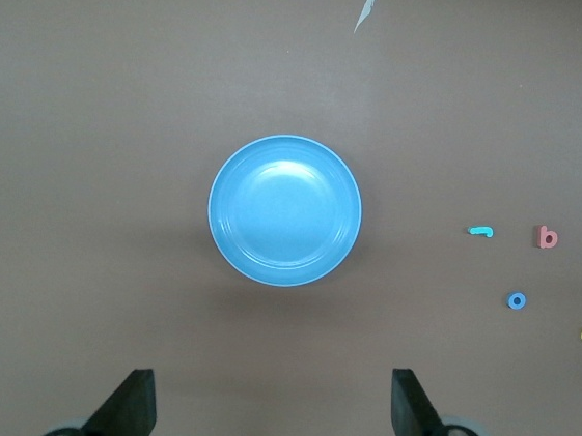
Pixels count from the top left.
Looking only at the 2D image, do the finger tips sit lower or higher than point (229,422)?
higher

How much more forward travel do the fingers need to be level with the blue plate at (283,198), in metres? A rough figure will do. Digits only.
0.38

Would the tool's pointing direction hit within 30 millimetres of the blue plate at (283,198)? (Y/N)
N

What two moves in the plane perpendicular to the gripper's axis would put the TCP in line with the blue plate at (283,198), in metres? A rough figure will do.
left 0.01, up 0.07

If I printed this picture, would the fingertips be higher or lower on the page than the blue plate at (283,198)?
lower

